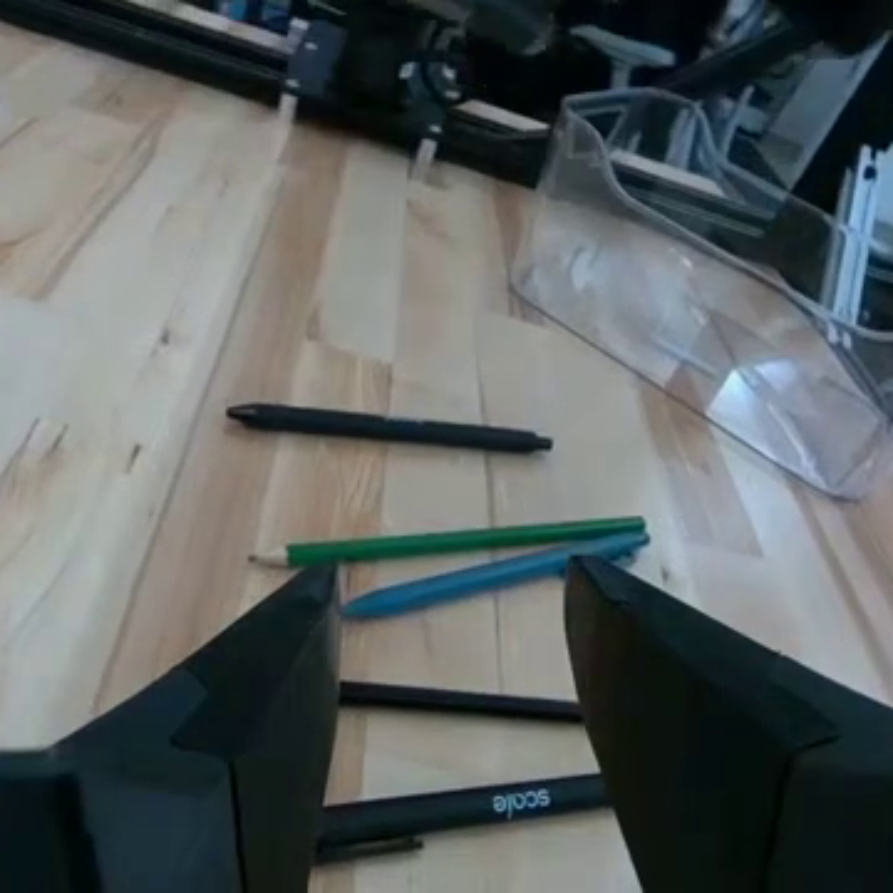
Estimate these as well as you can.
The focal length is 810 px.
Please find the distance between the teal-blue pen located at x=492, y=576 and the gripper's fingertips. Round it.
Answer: 19 cm
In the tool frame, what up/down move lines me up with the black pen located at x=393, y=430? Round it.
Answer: down: 5 cm
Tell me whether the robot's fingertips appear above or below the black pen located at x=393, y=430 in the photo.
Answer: below
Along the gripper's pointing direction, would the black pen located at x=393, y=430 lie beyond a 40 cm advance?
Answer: no
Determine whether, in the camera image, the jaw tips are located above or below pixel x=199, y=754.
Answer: above
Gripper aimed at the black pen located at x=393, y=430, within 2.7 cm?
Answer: no
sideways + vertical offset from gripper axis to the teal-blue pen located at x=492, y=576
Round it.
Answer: right: 3 cm and down: 9 cm
